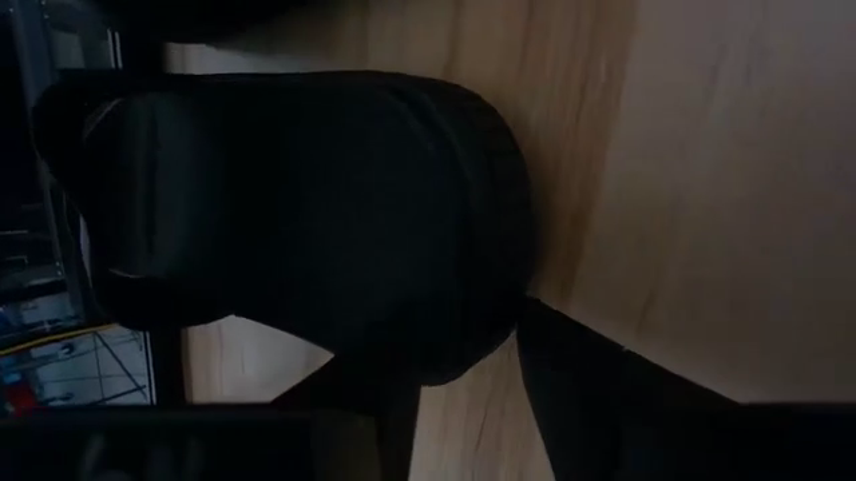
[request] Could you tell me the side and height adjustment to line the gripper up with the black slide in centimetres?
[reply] 4.7 left; 1.5 up
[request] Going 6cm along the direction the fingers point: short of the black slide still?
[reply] no
